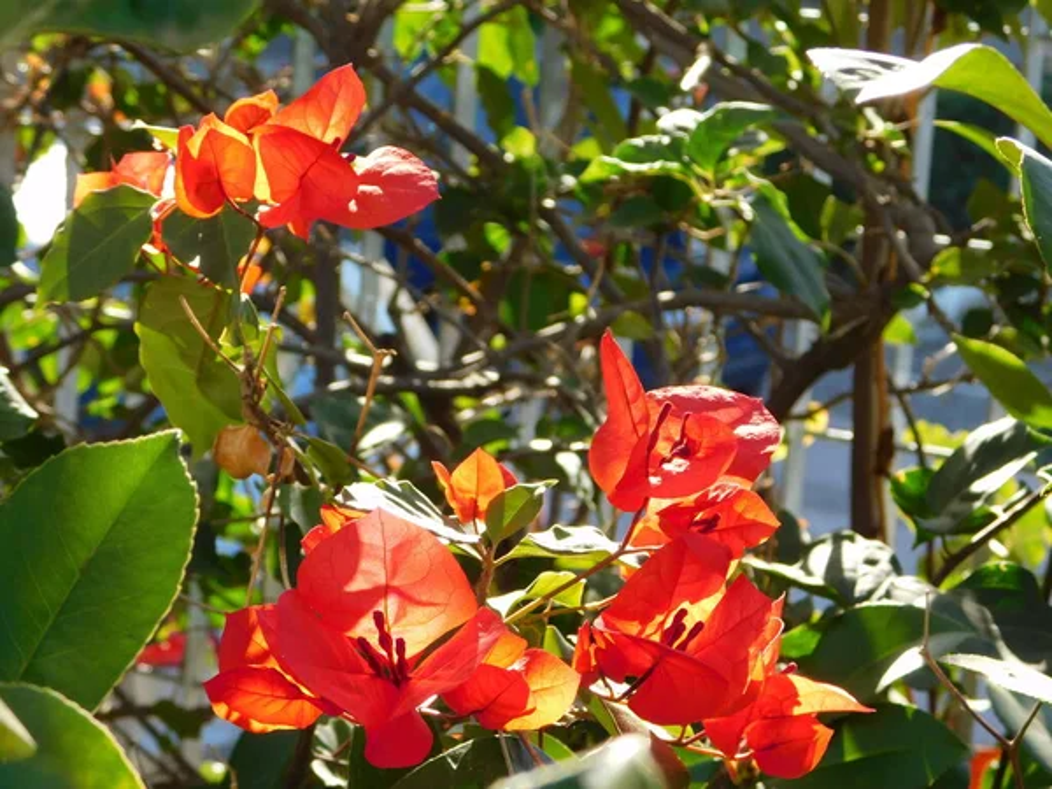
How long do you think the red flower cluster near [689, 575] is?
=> 13.0 cm
